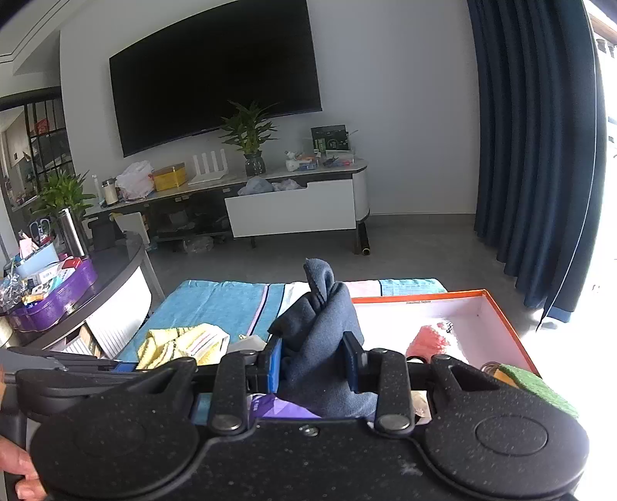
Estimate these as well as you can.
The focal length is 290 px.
Where along the depth axis is the surface at x=410, y=100, counting from the camera? A rough figure will do. Tell me briefly.
=> The surface at x=410, y=100 is at a depth of 129 cm.
Please tell me the depth of the surface at x=213, y=334 as seen from the camera. A rough figure will do. Tell me briefly.
=> The depth at the surface at x=213, y=334 is 22 cm.
So how far away from us is the surface at x=349, y=168 in this picture? A rough figure will do. Use a full sentence.
=> From where the picture was taken, the surface at x=349, y=168 is about 126 cm away.
Camera distance of the surface at x=508, y=111? A rough figure will do. Tell me briefly.
=> The depth at the surface at x=508, y=111 is 92 cm.
